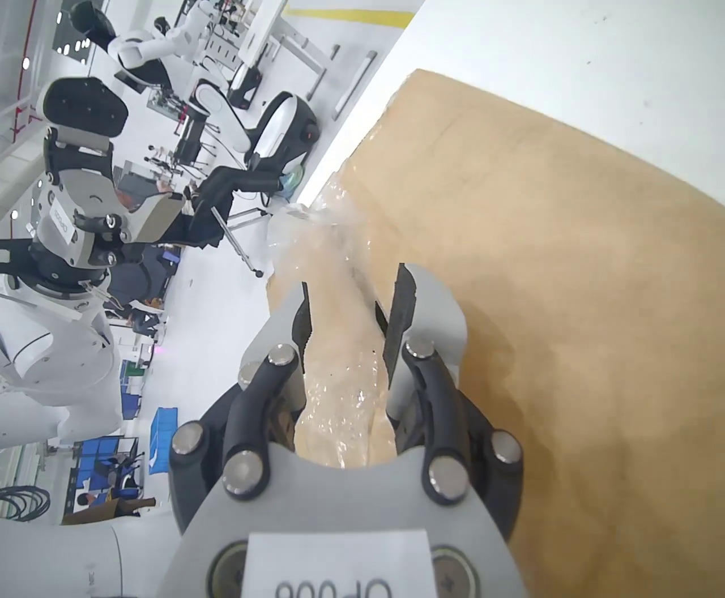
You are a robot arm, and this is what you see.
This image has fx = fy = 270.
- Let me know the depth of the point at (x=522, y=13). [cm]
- It's about 30 centimetres away.
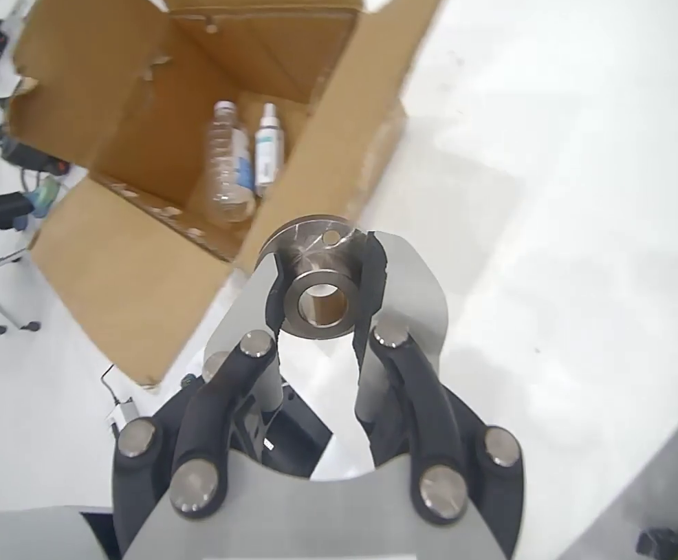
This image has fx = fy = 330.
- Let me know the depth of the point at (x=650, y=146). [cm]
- It's about 29 centimetres away.
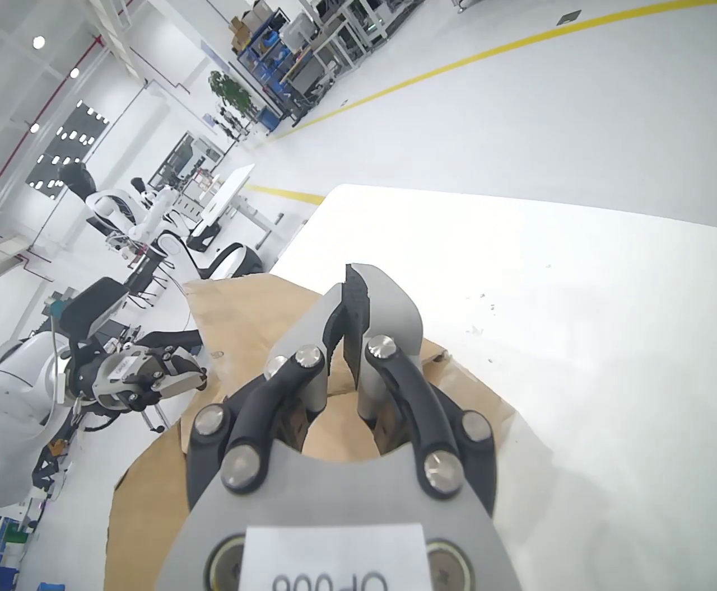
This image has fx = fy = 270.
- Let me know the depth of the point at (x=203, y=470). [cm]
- It's about 6 centimetres away.
